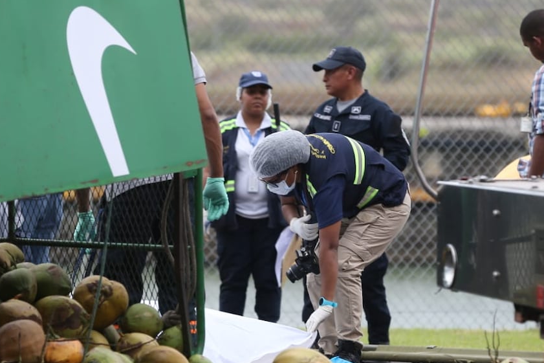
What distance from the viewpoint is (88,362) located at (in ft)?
35.2

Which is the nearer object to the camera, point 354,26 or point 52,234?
point 52,234

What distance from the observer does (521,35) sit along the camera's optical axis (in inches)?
597

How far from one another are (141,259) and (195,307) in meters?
0.42

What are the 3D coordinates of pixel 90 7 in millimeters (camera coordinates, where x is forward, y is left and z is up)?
(10246, 748, 716)

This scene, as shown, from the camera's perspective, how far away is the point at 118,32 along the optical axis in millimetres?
10441

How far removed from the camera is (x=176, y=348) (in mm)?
11852

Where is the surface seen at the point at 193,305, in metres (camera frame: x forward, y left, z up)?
(12.79, 0.41, -0.64)

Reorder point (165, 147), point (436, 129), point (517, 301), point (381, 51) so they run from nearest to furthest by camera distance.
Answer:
point (517, 301), point (165, 147), point (436, 129), point (381, 51)

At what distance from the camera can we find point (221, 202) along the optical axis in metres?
15.1

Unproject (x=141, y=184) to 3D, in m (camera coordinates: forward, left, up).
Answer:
(13.01, 0.68, -0.01)

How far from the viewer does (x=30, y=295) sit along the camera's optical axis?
11.2 metres

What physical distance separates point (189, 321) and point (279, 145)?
4.56 feet

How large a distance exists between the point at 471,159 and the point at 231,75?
10.0 meters

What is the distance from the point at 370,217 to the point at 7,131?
549 centimetres

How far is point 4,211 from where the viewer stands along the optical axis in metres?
13.5

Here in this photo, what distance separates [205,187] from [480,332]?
17.5 ft

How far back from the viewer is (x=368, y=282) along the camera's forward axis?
16.3m

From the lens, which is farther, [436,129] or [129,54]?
[436,129]

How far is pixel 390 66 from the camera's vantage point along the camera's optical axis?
30.7 metres

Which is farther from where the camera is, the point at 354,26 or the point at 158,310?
the point at 354,26

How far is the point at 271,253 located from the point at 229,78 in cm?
1797

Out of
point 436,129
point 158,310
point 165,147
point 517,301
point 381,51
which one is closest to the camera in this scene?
point 517,301
